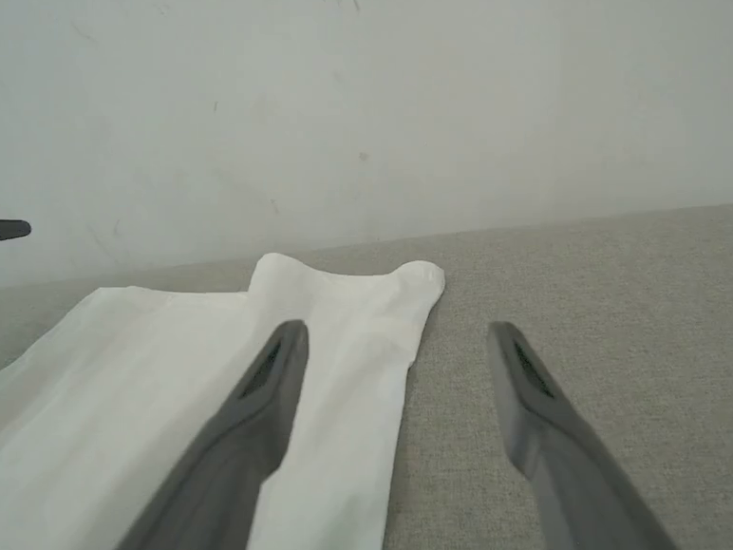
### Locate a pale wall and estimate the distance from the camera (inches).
x=404, y=77, 18.7 inches

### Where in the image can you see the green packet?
I can't see the green packet here.

